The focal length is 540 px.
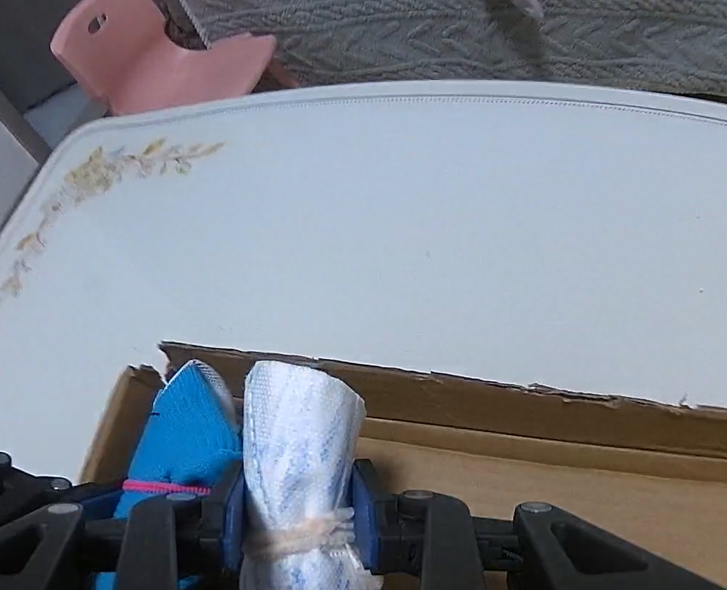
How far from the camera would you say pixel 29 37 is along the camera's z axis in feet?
4.637

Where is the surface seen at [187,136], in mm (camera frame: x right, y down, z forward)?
(-125, -119, 364)

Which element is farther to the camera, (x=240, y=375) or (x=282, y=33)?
(x=282, y=33)

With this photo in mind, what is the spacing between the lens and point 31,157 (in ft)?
3.688

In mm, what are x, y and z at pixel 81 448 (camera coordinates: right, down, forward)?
(-146, 78, 242)

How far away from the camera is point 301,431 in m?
0.112

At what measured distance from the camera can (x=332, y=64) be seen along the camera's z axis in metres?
0.939

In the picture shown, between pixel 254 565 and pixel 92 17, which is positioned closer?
pixel 254 565

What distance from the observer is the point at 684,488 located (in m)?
0.161

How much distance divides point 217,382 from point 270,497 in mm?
62

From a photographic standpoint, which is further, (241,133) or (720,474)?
(241,133)

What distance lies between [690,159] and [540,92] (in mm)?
98

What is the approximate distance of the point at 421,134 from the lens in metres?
0.299

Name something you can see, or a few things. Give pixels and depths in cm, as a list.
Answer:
- grey sofa (519, 3): 71.5 cm

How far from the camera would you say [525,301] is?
0.744 feet

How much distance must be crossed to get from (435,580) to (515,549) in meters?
0.026

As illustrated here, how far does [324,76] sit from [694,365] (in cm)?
91.5

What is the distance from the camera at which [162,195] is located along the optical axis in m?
0.334
